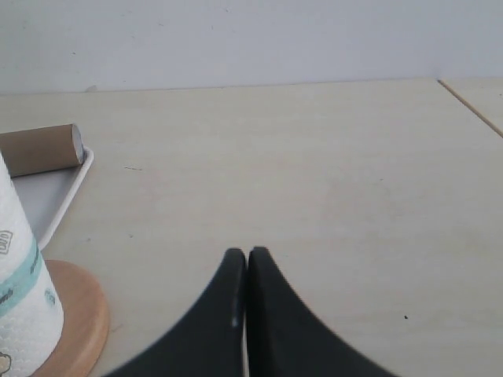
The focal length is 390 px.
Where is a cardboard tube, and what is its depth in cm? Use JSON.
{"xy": [49, 148], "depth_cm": 43.6}
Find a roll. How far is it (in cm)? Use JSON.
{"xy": [30, 305], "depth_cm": 21.9}
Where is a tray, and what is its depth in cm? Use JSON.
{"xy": [45, 194], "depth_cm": 42.4}
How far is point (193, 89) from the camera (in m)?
0.658
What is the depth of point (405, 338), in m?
0.277
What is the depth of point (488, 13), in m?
0.603
